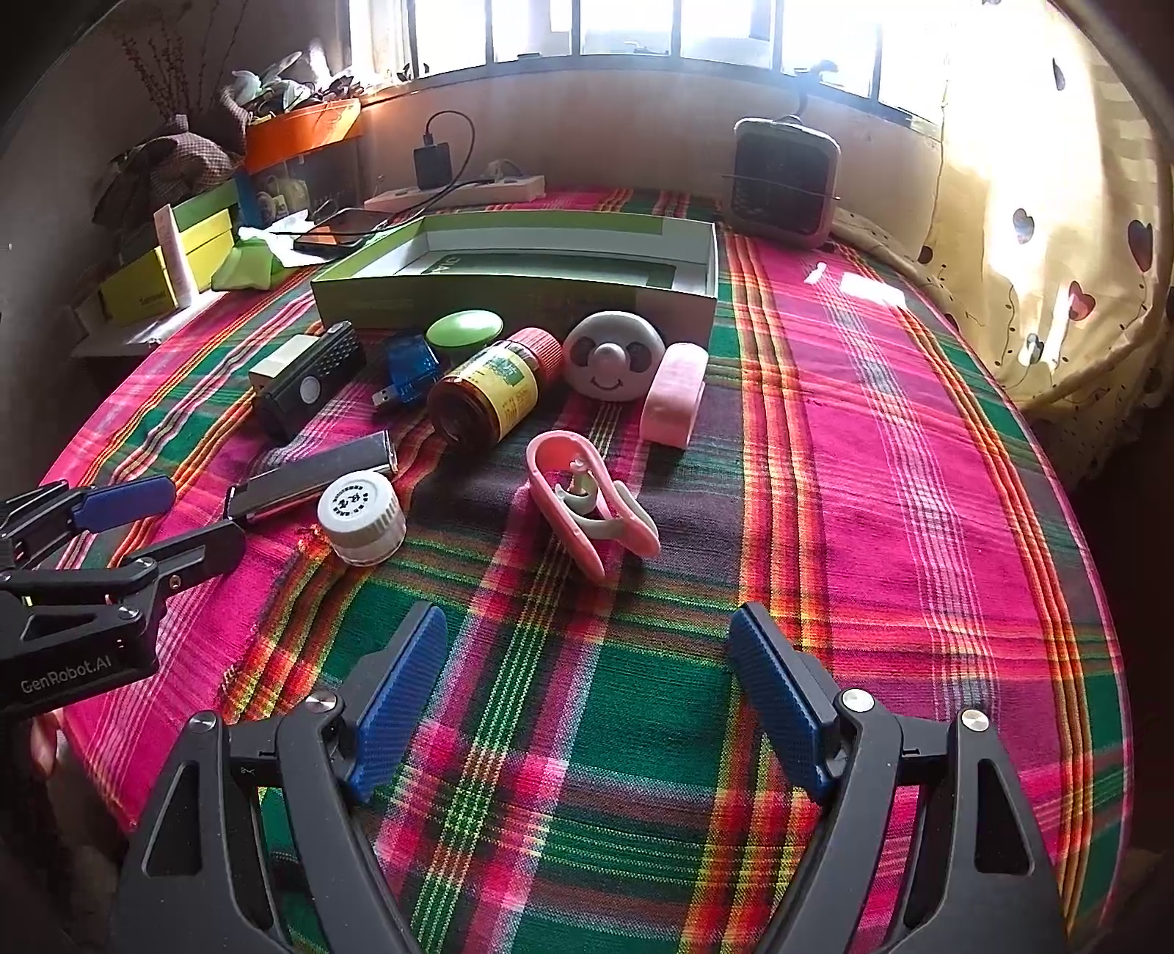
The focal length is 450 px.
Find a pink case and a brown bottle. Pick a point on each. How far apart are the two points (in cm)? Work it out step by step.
Pink case: at (676, 395), depth ~ 15.9 cm
Brown bottle: at (496, 397), depth ~ 15.2 cm
Gap across the image ~ 6.4 cm
Depth gap = 15.9 - 15.2 = 0.7 cm
Distance = sqrt(gap across the image**2 + depth gap**2) = sqrt(6.4**2 + 0.7**2) = 6.4 cm
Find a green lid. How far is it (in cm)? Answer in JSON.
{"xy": [464, 331], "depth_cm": 17.6}
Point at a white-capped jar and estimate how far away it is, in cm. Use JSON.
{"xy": [362, 518], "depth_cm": 12.5}
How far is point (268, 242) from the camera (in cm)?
30.3
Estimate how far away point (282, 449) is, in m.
0.172
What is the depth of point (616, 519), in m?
0.127
